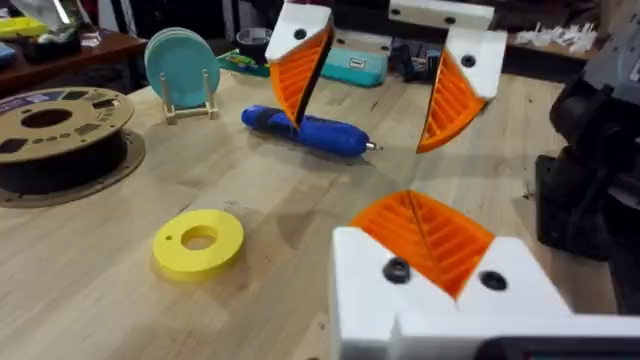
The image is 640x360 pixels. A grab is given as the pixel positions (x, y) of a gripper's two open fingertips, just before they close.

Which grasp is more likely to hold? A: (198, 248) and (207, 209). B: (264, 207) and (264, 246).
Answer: A

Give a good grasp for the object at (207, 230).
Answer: [[203, 245], [253, 233]]

